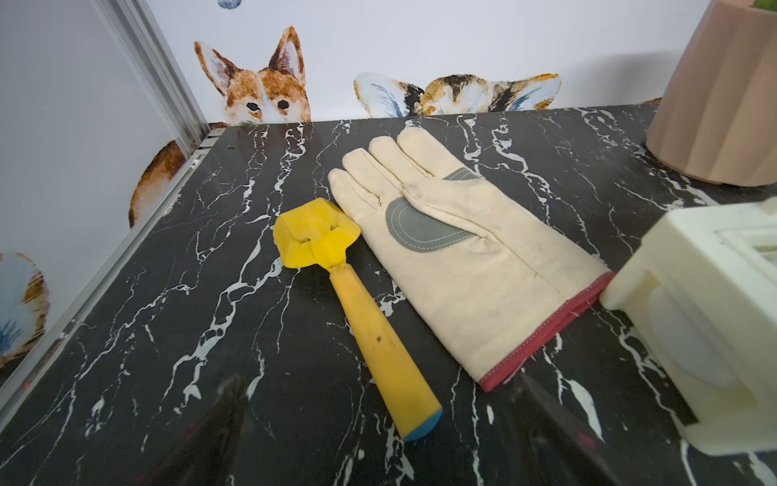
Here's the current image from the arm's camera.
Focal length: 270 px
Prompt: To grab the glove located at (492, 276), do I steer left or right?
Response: Right for the glove located at (492, 276).

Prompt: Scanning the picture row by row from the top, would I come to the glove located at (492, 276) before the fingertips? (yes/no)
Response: Yes.

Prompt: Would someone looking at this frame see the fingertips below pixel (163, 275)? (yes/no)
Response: Yes.

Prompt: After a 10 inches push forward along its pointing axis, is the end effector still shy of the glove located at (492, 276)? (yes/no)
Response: No.

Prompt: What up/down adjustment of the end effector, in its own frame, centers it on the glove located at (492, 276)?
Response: Move the gripper 1.1 inches down.

